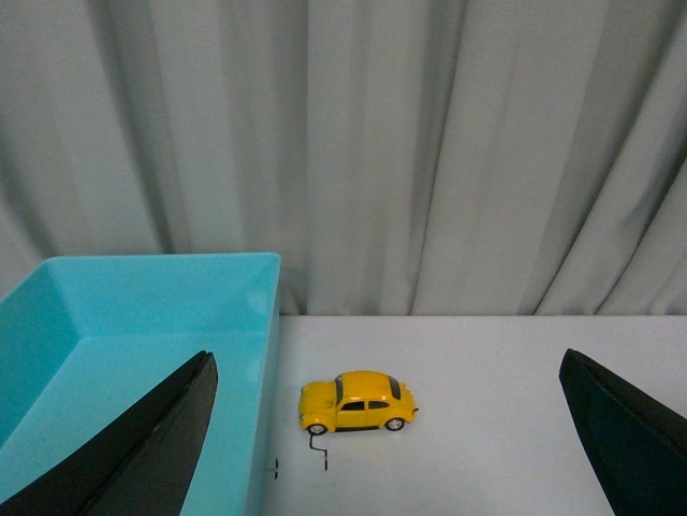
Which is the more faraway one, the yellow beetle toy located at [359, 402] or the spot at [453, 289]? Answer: the spot at [453, 289]
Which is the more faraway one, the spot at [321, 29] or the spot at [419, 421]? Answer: the spot at [419, 421]
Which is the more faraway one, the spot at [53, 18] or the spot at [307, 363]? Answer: the spot at [307, 363]
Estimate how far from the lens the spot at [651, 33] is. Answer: approximately 0.367 metres
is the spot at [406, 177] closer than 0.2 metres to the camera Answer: no
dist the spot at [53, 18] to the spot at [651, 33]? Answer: approximately 0.496 metres
